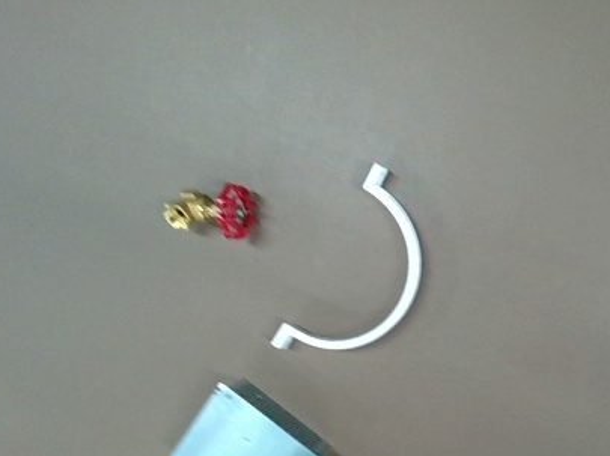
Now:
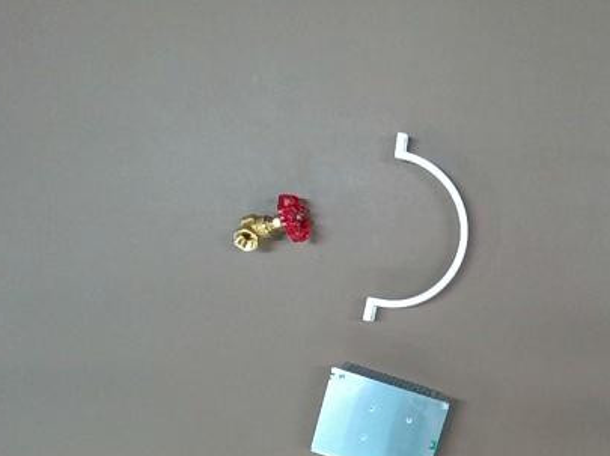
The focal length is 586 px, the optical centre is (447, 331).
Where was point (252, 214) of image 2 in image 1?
[196, 190]
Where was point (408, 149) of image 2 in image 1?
[383, 184]
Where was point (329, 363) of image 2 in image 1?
[224, 373]
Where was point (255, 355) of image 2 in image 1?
[151, 336]
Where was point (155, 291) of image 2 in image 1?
[70, 231]
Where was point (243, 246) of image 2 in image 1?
[172, 221]
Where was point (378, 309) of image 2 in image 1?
[293, 339]
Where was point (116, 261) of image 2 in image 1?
[39, 184]
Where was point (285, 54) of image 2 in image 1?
[289, 35]
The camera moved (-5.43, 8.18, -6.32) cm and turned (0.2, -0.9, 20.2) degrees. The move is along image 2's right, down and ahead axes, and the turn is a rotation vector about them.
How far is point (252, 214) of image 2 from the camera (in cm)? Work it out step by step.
Same point in image 1: (196, 190)
Lens distortion: small
Corrected for the turn = (196, 190) rotated by (-0.2, 0.9, -20.2) degrees = (174, 286)
Shift in x = 174 - 252 = -78 px
Pixels from centre = 174 - 447 = -273 px
Depth = (focal length * move right - pixels from centre * move ahead) / shift = (586 * (-5.43) - (-273) * (-6.32)) / (-78) = (-3181.98 - 1725.36) / (-78) = -4907.34 / (-78) = 62.9 cm
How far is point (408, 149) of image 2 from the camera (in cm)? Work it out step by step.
Same point in image 1: (383, 184)
Lens distortion: small
Corrected for the turn = (383, 184) rotated by (-0.2, 0.9, -20.2) degrees = (346, 216)
Shift in y = 216 - 149 = 67 px
Pixels from centre = 216 - 331 = -115 px
Depth = (focal length * move down - pixels from centre * move ahead) / shift = (586 * 8.18 - (-115) * (-6.32)) / 67 = (4793.48 - 726.8) / 67 = 4066.68 / 67 = 60.7 cm
